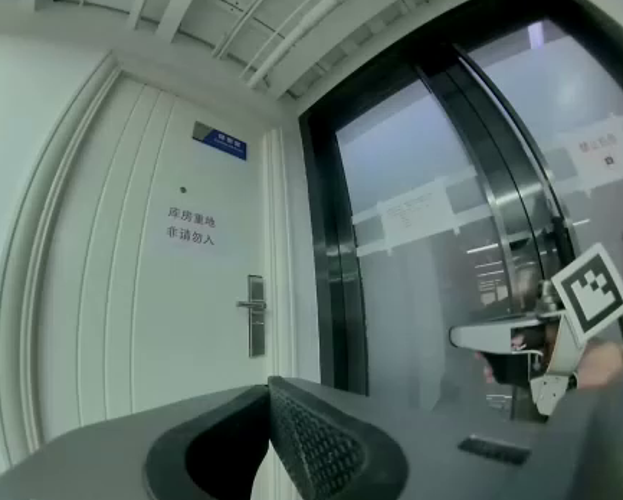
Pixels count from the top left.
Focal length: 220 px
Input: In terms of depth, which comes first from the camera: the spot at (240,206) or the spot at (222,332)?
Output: The spot at (222,332)
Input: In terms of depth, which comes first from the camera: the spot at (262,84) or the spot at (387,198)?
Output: The spot at (387,198)
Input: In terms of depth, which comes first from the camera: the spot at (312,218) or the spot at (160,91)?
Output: The spot at (160,91)
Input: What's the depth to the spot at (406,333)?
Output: 0.922 m
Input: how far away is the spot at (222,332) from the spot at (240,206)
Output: 0.553 m
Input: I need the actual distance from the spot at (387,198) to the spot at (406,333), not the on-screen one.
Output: 0.667 m
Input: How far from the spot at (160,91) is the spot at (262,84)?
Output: 0.776 m
